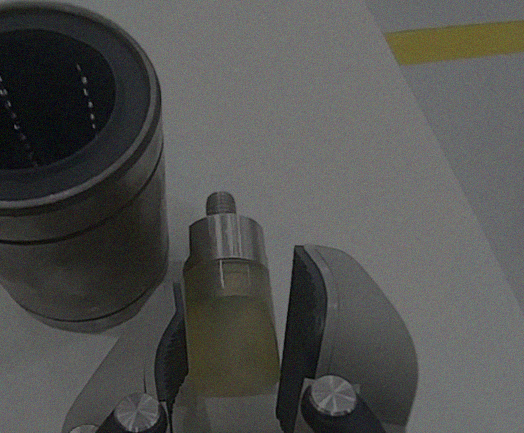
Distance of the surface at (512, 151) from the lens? 1077 mm.
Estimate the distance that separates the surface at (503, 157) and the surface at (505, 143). 40 mm.
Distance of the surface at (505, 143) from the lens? 1086 mm.
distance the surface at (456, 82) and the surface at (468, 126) 122 mm.
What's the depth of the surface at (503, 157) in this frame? 1066 mm.
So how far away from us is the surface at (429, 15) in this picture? 1249 mm.
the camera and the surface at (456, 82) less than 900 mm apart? No.
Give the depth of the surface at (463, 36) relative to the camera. 1229 mm.
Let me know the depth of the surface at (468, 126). 1096 mm.
